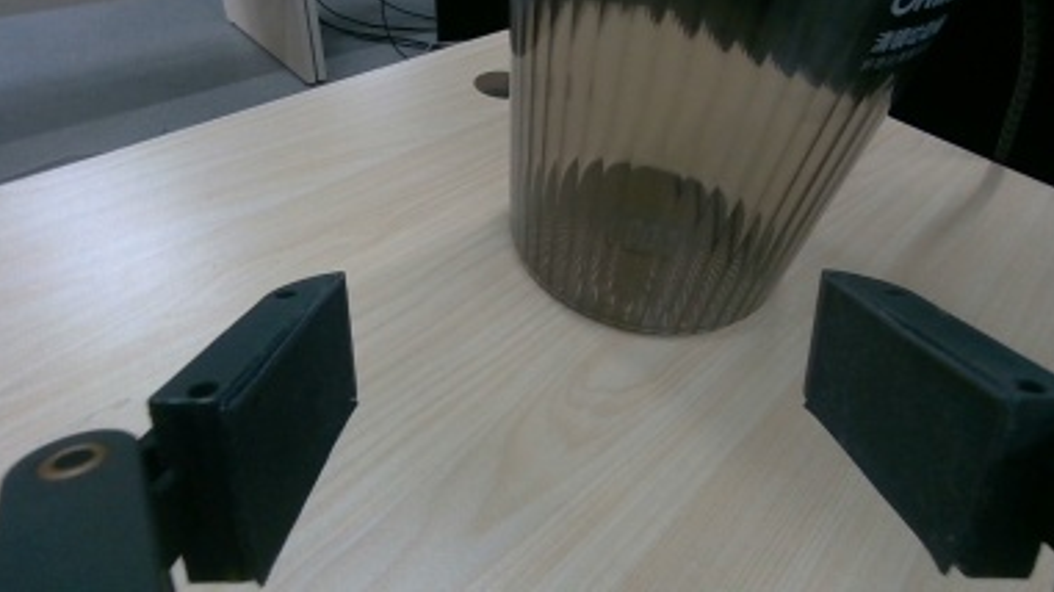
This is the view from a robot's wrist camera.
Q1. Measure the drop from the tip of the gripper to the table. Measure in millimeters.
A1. 167 millimetres.

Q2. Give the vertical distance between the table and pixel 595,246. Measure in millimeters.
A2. 53 millimetres.

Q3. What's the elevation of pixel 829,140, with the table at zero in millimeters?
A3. 129 millimetres.

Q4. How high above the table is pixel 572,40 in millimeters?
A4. 150 millimetres.

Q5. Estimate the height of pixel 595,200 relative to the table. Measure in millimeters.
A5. 80 millimetres.

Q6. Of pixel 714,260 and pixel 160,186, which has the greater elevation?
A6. Pixel 714,260.

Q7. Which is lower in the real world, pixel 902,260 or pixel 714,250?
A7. Pixel 902,260.

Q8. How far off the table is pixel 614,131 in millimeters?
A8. 118 millimetres.

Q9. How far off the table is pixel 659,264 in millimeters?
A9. 55 millimetres.

